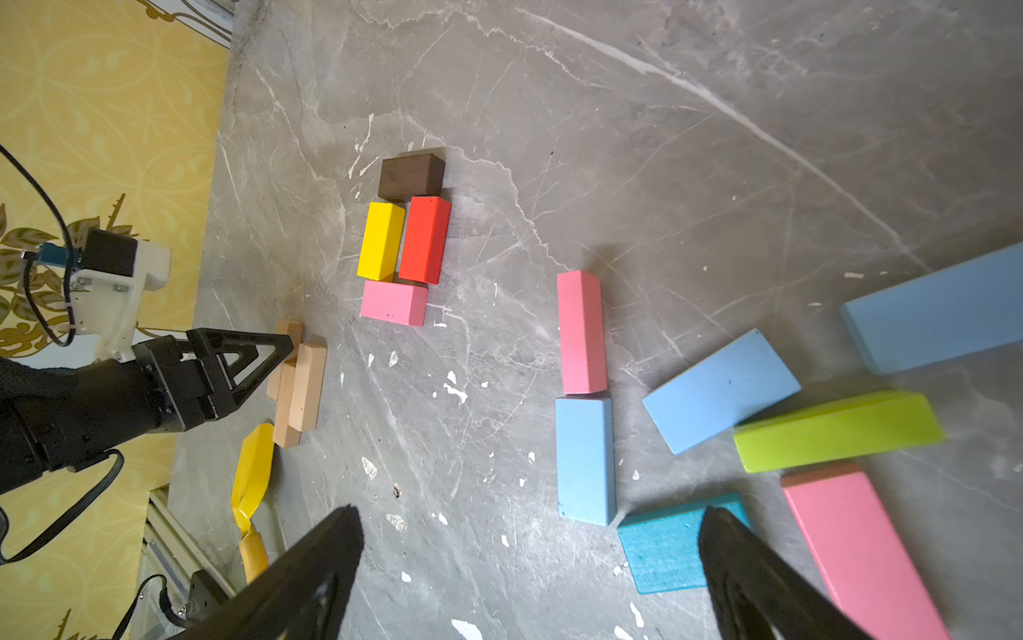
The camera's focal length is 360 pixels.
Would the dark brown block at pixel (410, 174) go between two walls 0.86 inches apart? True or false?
false

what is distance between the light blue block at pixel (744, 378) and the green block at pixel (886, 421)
1.8 inches

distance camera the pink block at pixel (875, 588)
5.3 inches

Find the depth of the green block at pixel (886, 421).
4.9 inches

